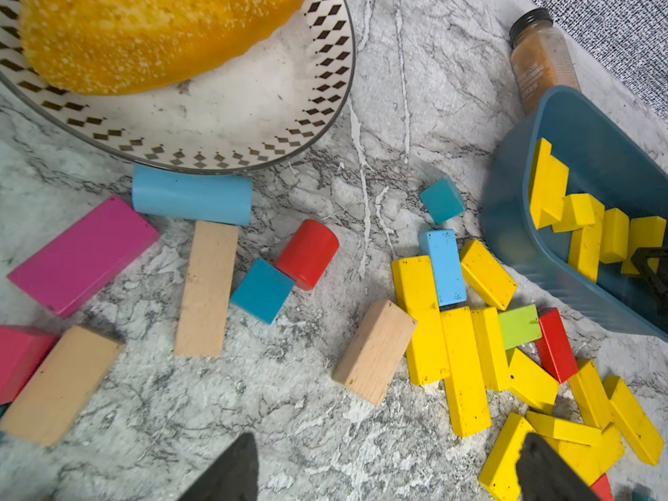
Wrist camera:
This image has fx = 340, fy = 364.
Q1. If the short yellow block @ (486, 275) were in the middle of the frame, which direction, right or left, would the camera turn to put the yellow cube @ (616, 219) there instead?
A1. right

Q2. If this photo were printed and then turned round through a half circle, which side would the yellow cube @ (616, 219) be on, right or left?
A2. left

